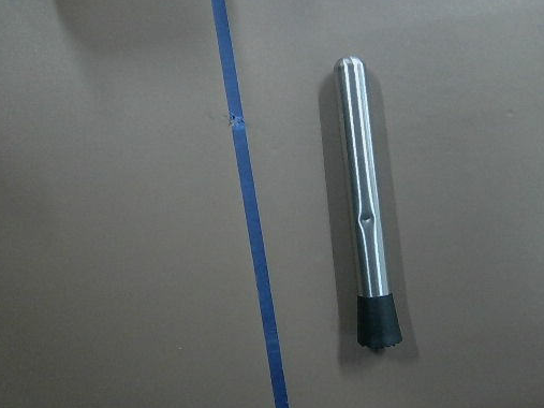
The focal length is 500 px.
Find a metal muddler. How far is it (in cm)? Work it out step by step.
Position in the image: (378, 323)
Endpoints: (341, 59), (380, 346)
Span in pixels = sqrt((380 - 341)^2 + (346 - 59)^2) = 290 px
Actual span: about 20.5 cm
Distance = focal length * actual span / span in pixels = 500 * 20.5 / 290 = 35.3 cm
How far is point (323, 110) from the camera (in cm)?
37.2
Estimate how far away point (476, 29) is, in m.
0.380
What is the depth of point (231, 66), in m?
0.367
